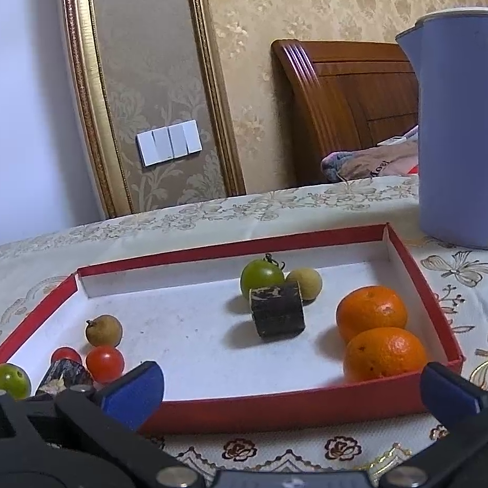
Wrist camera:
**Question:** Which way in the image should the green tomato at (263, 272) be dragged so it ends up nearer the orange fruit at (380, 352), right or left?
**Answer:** right

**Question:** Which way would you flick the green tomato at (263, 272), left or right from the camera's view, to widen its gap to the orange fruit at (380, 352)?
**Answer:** left

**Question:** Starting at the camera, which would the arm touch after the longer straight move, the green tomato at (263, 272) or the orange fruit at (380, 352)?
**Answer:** the green tomato

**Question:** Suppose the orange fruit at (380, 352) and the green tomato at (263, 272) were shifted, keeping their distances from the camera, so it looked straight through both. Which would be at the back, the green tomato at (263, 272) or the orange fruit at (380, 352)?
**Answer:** the green tomato

